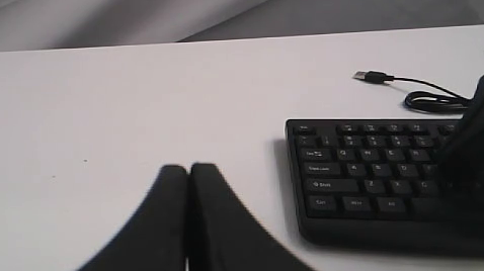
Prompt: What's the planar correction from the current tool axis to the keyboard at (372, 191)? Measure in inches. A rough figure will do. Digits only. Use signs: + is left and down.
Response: -5, 5

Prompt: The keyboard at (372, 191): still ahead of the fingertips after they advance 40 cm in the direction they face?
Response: nope

